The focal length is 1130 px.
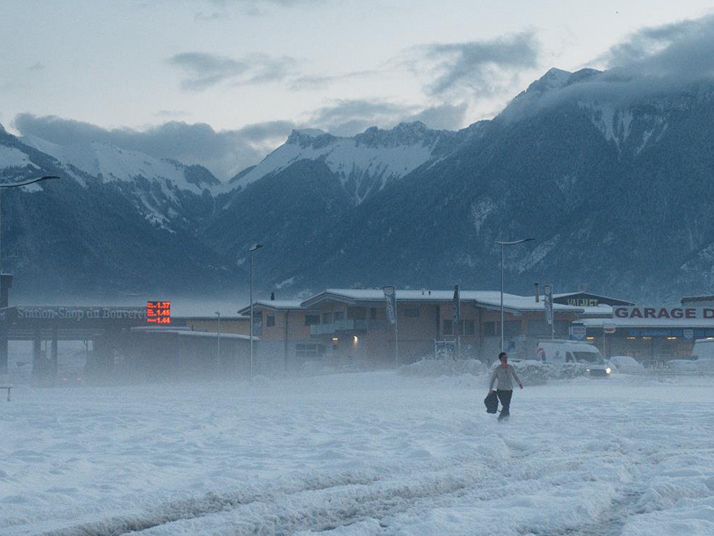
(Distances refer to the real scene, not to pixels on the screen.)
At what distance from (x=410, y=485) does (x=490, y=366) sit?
1898 inches

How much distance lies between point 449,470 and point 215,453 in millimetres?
4191

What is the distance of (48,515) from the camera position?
12.0 m

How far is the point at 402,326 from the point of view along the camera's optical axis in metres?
79.0

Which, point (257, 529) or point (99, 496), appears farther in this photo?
point (99, 496)

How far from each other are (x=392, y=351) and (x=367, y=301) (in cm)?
385

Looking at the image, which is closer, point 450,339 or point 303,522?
point 303,522

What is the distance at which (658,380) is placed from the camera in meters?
51.9

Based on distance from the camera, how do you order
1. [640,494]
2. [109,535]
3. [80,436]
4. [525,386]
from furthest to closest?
[525,386] → [80,436] → [640,494] → [109,535]

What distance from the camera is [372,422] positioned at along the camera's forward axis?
24.2m

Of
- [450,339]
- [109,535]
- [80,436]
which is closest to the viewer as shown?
[109,535]

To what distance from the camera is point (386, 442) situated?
1962cm

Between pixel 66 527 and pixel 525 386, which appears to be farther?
pixel 525 386

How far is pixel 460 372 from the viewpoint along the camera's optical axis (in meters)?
54.1

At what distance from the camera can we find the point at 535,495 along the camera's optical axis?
43.1ft

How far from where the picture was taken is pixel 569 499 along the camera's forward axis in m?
12.7

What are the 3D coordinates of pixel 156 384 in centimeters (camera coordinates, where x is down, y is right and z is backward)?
(635, -1090, -6231)

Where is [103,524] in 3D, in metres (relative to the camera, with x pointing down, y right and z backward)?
(2.53, -2.51, -11.33)

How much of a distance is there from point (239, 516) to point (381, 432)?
10.0 meters

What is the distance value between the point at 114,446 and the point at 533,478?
741 cm

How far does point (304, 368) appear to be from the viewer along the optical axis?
238ft

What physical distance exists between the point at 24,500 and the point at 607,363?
46.3 metres

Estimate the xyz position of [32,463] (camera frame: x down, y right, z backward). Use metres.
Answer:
(2.73, -4.52, -16.05)
